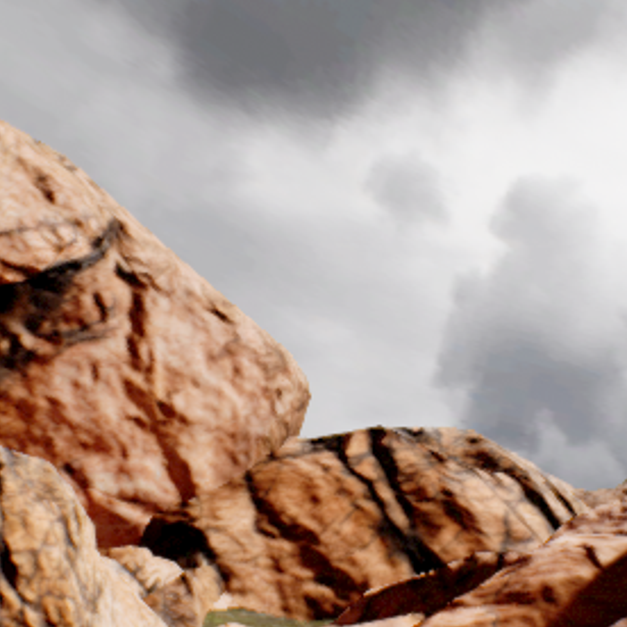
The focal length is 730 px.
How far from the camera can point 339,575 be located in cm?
3202

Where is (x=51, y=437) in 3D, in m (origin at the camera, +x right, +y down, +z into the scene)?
(-11.34, 5.49, 32.72)

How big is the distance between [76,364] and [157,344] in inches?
162

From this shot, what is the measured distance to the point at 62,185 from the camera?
34.6 m

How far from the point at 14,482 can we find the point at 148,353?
15230 mm

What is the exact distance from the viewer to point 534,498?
38.7 meters

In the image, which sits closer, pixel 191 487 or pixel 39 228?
pixel 39 228

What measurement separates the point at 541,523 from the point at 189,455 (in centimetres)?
1843

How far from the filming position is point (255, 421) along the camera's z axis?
39.5 meters

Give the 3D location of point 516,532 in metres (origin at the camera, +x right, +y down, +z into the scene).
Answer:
(9.95, 10.74, 34.48)

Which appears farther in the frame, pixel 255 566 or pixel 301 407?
pixel 301 407

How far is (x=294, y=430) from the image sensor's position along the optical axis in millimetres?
42994

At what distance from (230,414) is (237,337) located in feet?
14.8

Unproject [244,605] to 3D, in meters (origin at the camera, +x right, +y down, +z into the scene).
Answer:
(-2.79, 12.18, 30.30)

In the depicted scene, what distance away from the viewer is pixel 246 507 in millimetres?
35129

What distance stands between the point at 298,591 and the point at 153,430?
10.3 meters

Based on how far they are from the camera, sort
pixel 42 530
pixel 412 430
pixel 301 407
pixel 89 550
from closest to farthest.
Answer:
pixel 42 530
pixel 89 550
pixel 301 407
pixel 412 430

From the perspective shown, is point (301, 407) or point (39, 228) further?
point (301, 407)

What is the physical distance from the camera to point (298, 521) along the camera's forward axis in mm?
34720

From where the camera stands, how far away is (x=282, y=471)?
37.8m

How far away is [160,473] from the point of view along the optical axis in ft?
115

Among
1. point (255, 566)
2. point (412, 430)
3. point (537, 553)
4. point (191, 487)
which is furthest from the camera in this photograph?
point (412, 430)

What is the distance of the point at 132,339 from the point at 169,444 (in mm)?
5356
